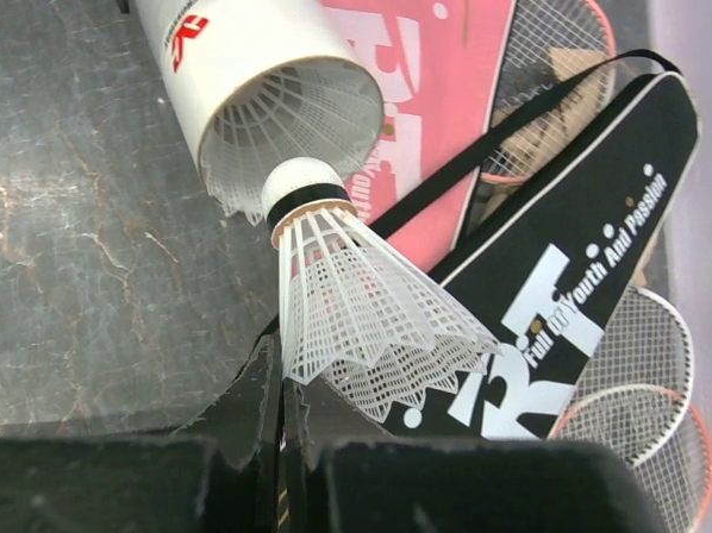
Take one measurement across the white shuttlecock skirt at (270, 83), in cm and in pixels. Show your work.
Actual size ≈ 5.9 cm
Endpoints: (178, 118), (353, 53)
Size in the image = sqrt((353 - 178)^2 + (118 - 53)^2) = 187 px
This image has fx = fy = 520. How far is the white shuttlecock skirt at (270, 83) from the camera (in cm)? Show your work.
Depth = focal length * actual size / size in the image = 520 * 5.9 / 187 = 16.4 cm
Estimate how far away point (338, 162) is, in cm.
19.2
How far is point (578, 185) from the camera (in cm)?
44.1
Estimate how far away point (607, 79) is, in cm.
48.8
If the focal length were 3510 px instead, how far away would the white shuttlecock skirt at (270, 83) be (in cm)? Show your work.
Depth = focal length * actual size / size in the image = 3510 * 5.9 / 187 = 110.7 cm
